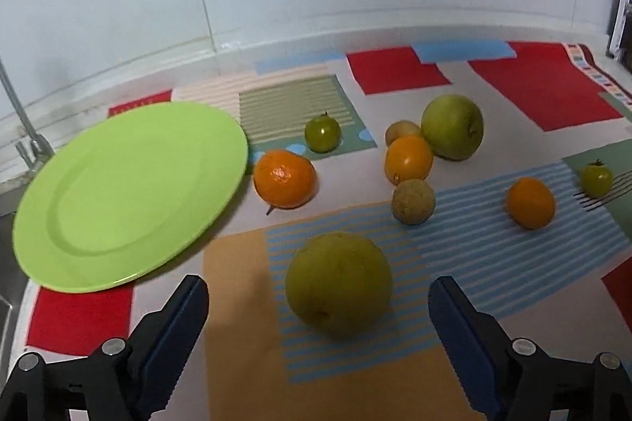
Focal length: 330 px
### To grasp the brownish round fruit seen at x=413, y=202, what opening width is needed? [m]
Maybe 0.027 metres.

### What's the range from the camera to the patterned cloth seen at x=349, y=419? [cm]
Depth: 12.2 centimetres.

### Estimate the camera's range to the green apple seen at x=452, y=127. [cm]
The green apple seen at x=452, y=127 sits about 21.5 centimetres away.

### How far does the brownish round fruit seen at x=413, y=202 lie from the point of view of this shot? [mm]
I'd estimate 187 millimetres.

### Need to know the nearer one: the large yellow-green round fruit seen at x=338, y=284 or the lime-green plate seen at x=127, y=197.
The closer one is the large yellow-green round fruit.

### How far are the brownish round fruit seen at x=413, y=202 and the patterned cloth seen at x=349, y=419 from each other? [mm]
Somewhere around 122 millimetres.

